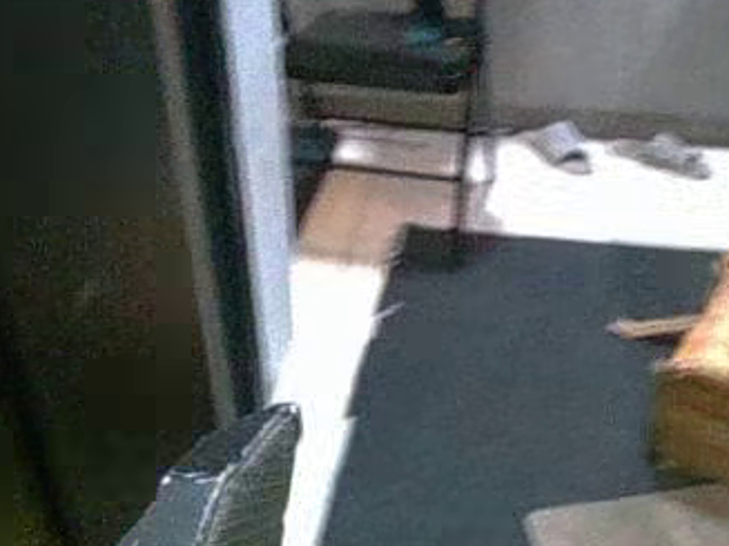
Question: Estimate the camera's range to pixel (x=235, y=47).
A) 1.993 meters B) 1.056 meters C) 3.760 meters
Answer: B) 1.056 meters

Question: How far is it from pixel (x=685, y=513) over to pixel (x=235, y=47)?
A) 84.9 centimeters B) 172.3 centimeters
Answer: A) 84.9 centimeters

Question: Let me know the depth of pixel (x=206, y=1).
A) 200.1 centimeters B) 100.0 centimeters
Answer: B) 100.0 centimeters

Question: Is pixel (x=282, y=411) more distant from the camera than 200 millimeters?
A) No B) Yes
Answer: A) No

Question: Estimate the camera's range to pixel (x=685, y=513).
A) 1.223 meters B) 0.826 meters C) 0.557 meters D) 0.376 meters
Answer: A) 1.223 meters

